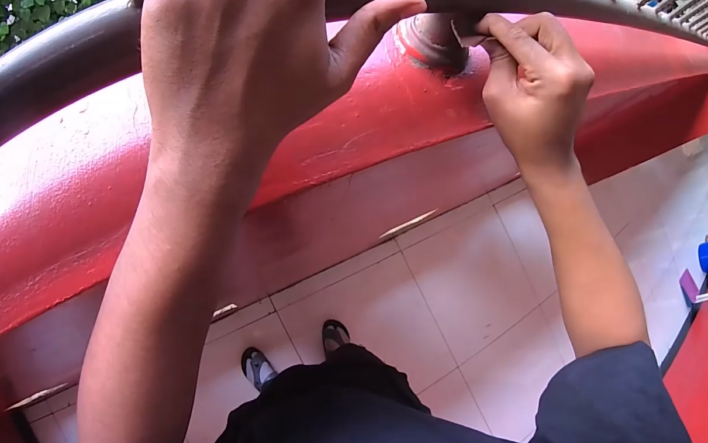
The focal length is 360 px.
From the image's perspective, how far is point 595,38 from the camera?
387 mm

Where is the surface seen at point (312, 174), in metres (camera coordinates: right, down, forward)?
(-0.026, -0.029, 0.223)

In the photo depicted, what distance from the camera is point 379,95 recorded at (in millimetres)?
251

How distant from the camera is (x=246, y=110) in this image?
142 millimetres

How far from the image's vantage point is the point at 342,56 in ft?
0.522

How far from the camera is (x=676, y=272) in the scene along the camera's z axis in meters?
1.988

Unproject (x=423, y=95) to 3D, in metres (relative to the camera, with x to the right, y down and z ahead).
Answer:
(0.051, -0.097, 0.262)

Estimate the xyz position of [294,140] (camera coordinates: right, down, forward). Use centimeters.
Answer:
(-3.9, -5.2, 22.7)

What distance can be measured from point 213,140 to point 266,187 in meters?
0.072

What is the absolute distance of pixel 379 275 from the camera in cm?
148.9

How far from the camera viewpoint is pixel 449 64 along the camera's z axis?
0.881ft

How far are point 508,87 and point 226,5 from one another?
0.646 feet

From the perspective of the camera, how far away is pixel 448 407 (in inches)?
55.41

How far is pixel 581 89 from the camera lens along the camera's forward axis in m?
0.197
